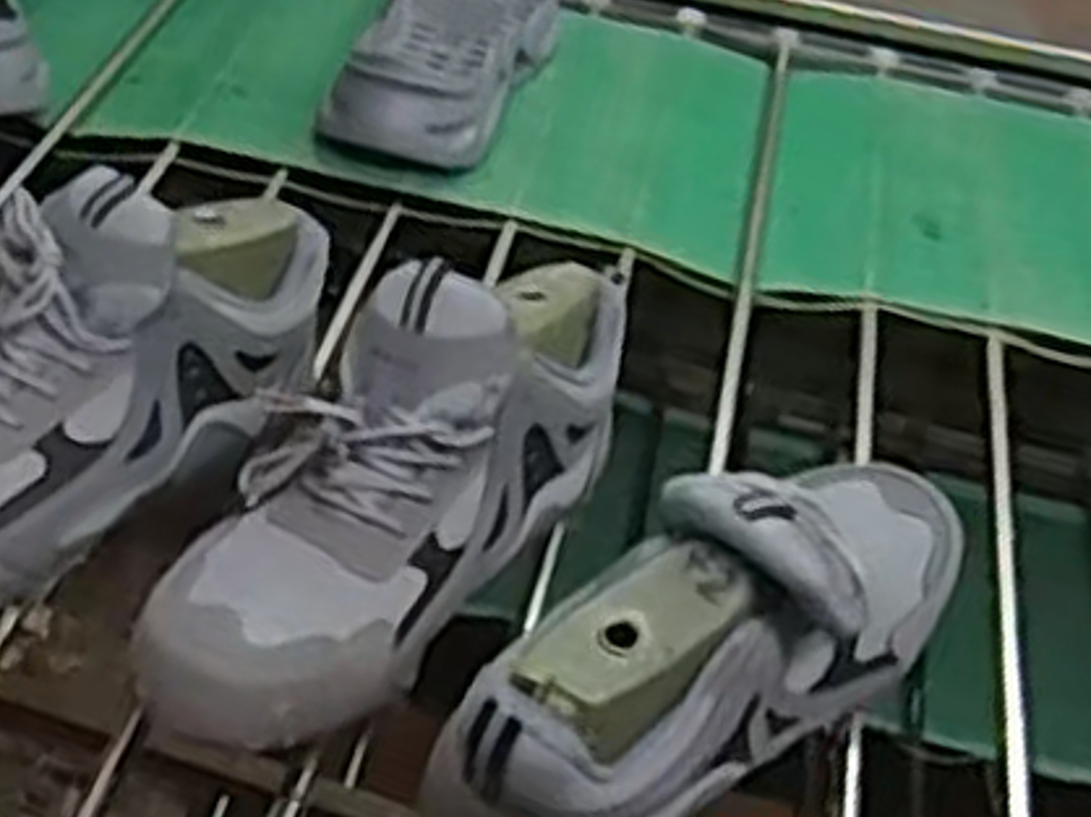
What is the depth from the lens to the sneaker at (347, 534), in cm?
67.8
